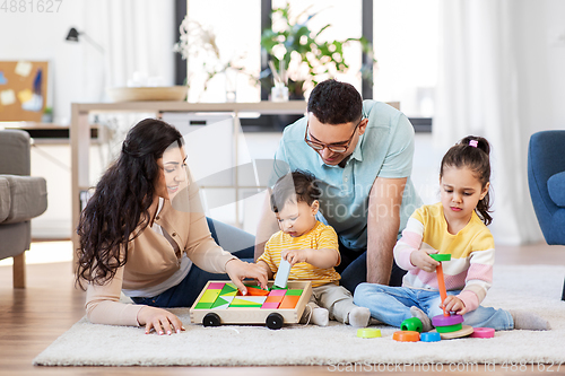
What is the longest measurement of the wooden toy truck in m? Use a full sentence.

The length of the wooden toy truck is about 0.38 metres.

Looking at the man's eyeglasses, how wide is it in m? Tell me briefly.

The man's eyeglasses has a width of 0.16 metres.

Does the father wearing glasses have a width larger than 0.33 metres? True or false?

True.

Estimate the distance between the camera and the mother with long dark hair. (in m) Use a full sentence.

The z-distance from the camera to the mother with long dark hair is 2.97 metres.

